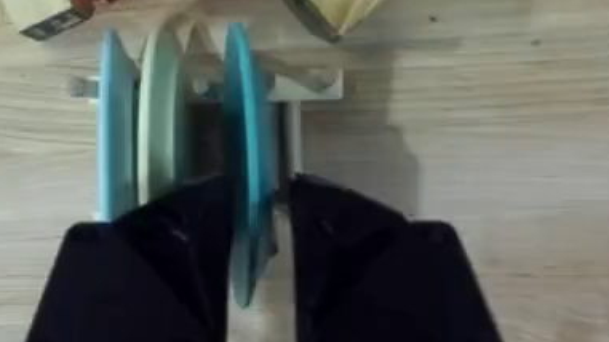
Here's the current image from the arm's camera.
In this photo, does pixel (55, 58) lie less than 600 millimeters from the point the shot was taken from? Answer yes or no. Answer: yes
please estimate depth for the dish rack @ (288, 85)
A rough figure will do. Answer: That's 287 millimeters.
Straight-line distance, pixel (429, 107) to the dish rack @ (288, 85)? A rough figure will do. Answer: The distance is about 75 millimeters.
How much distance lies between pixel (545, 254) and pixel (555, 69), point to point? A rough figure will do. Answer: They're about 96 millimeters apart.
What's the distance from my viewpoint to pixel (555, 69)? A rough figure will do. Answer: Estimated at 309 millimeters.
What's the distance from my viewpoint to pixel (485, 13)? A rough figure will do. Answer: Estimated at 304 millimeters.
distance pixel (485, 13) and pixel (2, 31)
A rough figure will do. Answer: It's about 249 millimeters.
